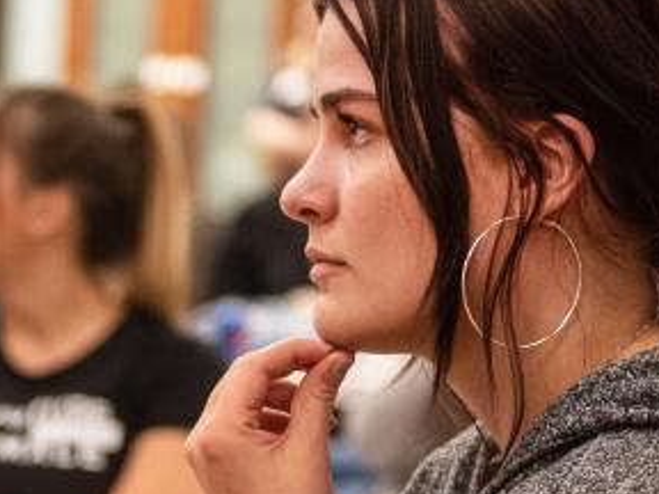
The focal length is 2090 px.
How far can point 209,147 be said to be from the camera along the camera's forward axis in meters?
10.4

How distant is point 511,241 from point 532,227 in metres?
0.02

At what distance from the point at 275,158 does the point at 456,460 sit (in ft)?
15.9

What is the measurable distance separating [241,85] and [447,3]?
9052 mm

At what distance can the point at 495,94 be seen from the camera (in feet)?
4.46

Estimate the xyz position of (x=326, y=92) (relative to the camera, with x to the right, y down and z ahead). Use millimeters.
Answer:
(-2, -105, 1423)

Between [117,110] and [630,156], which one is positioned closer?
[630,156]

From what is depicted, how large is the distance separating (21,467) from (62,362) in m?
0.18

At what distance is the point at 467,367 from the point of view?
1.46 m

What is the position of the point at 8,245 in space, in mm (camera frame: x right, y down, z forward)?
(-482, -2, 3180)

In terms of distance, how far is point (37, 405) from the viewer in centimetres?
303

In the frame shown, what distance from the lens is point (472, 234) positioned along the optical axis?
1.38m

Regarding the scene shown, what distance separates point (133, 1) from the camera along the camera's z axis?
34.0 feet

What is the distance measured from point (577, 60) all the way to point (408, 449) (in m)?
1.90

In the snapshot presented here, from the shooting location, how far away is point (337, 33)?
1.43 metres

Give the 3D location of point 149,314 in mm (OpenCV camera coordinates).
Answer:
(-271, 102, 3184)

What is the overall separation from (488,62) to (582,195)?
0.37ft

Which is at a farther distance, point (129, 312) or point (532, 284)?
point (129, 312)

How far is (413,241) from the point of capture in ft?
4.57

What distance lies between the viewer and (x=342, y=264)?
1.42m
